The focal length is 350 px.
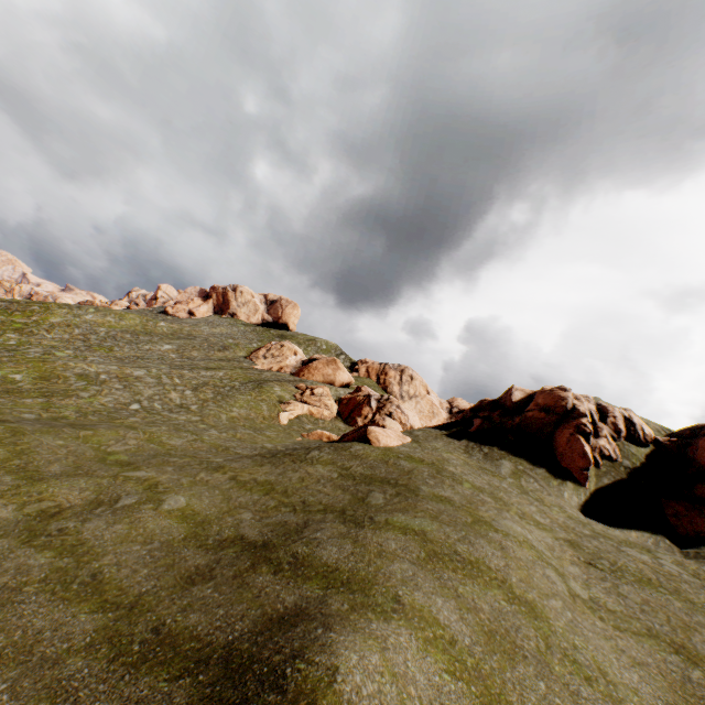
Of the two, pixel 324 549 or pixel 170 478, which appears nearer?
pixel 324 549

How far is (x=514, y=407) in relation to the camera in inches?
984

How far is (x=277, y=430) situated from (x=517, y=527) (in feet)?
77.7

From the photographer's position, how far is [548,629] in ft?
26.2

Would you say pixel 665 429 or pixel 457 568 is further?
pixel 665 429

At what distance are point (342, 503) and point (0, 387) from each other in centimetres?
2886

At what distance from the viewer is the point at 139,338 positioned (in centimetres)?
6084

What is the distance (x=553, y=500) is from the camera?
17203 millimetres

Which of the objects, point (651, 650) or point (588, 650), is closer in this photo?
point (588, 650)

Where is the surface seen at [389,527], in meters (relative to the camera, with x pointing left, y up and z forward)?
(-1.14, -5.41, 10.92)

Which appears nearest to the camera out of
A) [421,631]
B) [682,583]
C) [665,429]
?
[421,631]

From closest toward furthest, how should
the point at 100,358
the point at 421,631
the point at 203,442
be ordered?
the point at 421,631
the point at 203,442
the point at 100,358

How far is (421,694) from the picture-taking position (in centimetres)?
539

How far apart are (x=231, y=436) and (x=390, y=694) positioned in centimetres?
2315

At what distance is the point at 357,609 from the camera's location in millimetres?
6996

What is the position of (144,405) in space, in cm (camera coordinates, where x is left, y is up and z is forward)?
(1798, -463, 3052)

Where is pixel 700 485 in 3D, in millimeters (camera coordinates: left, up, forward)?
(-18656, -7125, 18922)

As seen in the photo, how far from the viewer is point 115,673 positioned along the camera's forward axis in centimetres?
557

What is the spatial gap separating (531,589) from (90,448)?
19195 mm

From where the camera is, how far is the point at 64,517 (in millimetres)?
10984

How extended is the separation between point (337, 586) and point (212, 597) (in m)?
2.70

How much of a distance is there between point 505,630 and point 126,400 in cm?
3233

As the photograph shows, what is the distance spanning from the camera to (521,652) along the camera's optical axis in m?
7.08
